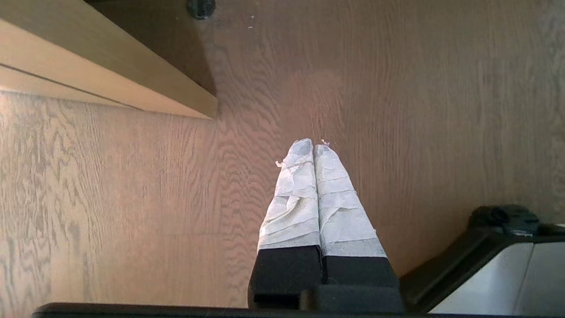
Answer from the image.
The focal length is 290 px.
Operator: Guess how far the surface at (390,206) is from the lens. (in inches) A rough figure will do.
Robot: 23 in
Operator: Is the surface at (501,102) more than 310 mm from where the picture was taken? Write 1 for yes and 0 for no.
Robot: 1
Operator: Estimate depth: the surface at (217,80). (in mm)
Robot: 597 mm
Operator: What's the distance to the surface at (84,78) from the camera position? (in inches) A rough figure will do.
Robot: 13 in
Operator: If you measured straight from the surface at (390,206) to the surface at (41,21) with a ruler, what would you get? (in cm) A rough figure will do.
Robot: 57 cm
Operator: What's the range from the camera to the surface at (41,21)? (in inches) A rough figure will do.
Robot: 8 in
